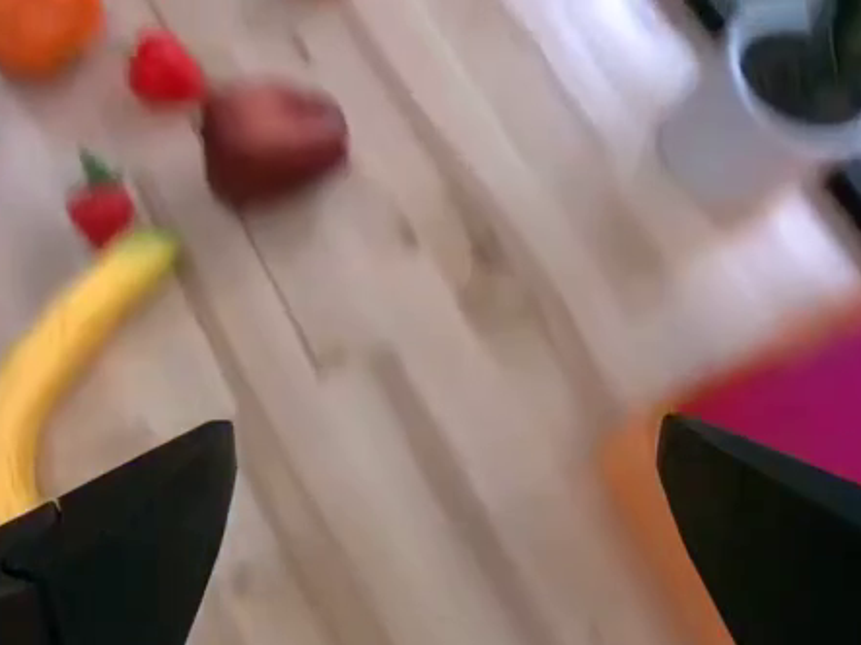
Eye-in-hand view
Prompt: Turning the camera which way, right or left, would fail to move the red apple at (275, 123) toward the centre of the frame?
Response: Right

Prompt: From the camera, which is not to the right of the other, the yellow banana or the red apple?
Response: The yellow banana

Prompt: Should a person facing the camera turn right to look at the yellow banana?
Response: Yes

